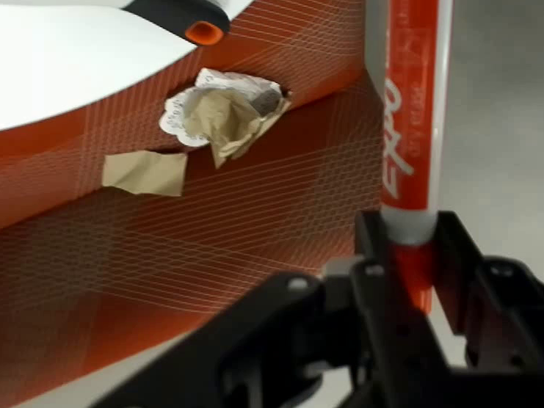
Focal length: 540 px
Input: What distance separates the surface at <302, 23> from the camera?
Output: 101.3 centimeters
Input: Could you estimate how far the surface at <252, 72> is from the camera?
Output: 108.1 centimeters
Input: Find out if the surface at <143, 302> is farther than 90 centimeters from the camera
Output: Yes
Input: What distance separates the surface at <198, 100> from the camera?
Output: 105.8 centimeters
